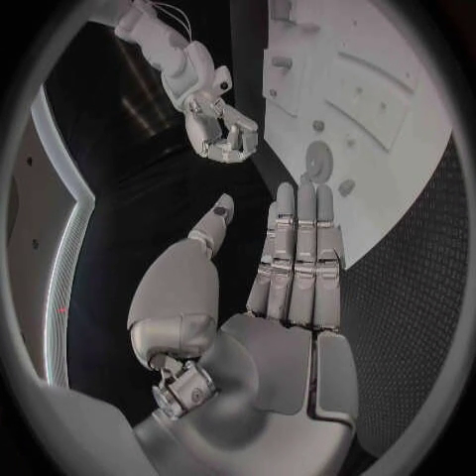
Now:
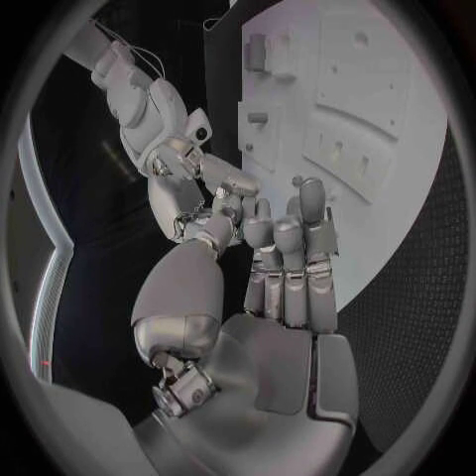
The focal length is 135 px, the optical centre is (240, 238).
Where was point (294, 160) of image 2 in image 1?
[316, 104]
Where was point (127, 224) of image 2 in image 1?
[149, 174]
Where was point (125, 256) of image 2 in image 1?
[147, 204]
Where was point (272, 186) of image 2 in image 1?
[294, 131]
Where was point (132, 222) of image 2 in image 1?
[154, 172]
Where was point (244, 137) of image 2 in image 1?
[268, 83]
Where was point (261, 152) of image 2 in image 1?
[284, 97]
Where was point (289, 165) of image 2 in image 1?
[311, 109]
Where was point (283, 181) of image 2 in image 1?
[304, 126]
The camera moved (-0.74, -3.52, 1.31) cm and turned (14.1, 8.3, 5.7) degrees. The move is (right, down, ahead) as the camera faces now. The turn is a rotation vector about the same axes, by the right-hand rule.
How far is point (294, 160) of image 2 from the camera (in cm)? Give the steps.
In image 1: (316, 104)
Lens distortion: too large to triangulate
Estimated depth ≈ 19.6 cm
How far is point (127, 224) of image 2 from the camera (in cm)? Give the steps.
In image 1: (149, 174)
Lens distortion: too large to triangulate
Estimated depth ≈ 101.5 cm
